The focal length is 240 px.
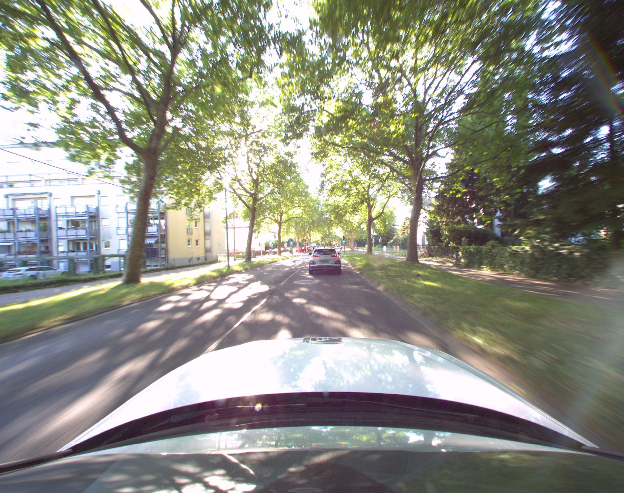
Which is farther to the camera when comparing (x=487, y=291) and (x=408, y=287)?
(x=408, y=287)

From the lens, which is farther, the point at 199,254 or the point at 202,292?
the point at 199,254

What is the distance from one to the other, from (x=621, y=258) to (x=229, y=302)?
14.1 metres

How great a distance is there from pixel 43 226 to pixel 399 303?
141 feet

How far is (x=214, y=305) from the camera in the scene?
6.68 m

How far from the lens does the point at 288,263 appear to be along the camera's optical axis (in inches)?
902

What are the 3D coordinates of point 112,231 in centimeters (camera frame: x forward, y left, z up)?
(3072, 2475, 187)

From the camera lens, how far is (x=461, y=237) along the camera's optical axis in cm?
1877

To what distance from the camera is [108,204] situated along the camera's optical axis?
3072 cm

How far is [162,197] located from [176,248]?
865 inches

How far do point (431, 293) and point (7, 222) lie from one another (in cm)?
4913

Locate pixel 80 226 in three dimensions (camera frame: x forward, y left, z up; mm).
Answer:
(31536, 29395, 2562)

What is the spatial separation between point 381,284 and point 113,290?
9693 mm

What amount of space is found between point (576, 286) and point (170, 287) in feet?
52.6

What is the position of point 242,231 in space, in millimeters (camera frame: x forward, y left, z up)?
(65037, 18528, 4028)

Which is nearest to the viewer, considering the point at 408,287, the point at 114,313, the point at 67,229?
the point at 114,313

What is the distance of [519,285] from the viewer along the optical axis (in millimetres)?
10100

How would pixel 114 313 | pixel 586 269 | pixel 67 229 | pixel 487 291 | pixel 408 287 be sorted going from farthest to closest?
pixel 67 229 > pixel 586 269 > pixel 408 287 > pixel 487 291 > pixel 114 313

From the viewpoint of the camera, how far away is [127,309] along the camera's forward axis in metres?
6.39

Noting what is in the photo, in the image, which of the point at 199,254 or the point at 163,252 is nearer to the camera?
the point at 163,252

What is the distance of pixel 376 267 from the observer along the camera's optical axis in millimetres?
14466

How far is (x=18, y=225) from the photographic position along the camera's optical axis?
30.2 m

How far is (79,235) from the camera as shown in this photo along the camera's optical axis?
29.5 meters
